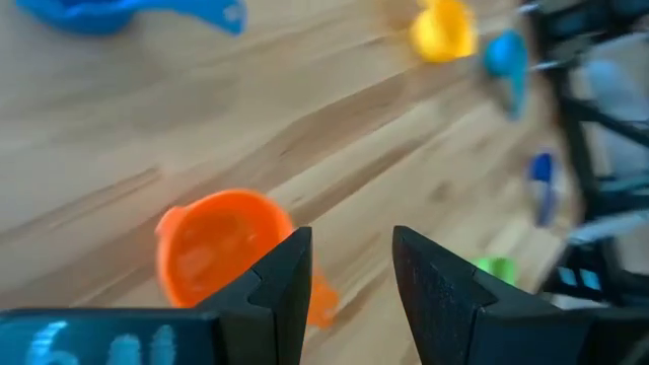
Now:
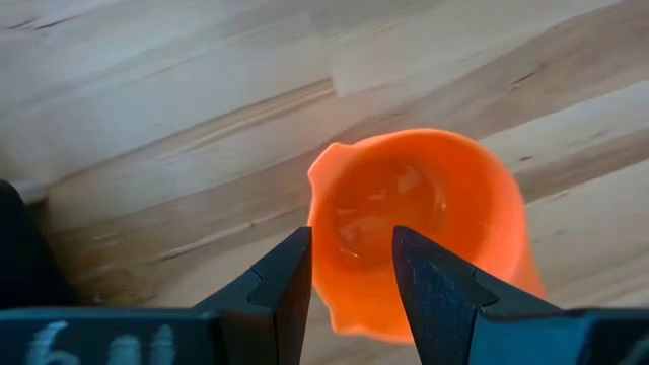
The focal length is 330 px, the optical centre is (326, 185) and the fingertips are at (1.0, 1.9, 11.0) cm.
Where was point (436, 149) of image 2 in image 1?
[238, 202]
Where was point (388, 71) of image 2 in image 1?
[199, 156]
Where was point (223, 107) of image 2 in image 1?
[70, 197]
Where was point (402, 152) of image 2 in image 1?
[218, 208]
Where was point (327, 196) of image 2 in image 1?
[172, 246]
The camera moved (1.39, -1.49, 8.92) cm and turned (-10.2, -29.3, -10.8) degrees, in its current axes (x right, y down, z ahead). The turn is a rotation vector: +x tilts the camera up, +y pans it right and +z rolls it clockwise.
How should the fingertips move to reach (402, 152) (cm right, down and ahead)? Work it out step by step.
In image 1: (218, 208)
Lens distortion: small
Without the rotation = (218, 208) rotated by (10.2, 29.3, 10.8) degrees = (394, 144)
Parallax in x = 394 − 402 = -8 px, too small to triangulate
Estimated depth ≈ 15.0 cm
Right of the camera = (x − centre x) × depth ÷ focal length = (402 − 326) × 15.0 ÷ 330 = 3.5 cm
Down from the camera = (y − centre y) × depth ÷ focal length = (152 − 185) × 15.0 ÷ 330 = -1.5 cm
From the fingertips = (right, down, depth) − fingertips = (3.5, -1.5, 15.0) − (1.0, 1.9, 11.0) = (2.5, -3.4, 4.0) cm
If I closed now, would that point be between the fingertips? no
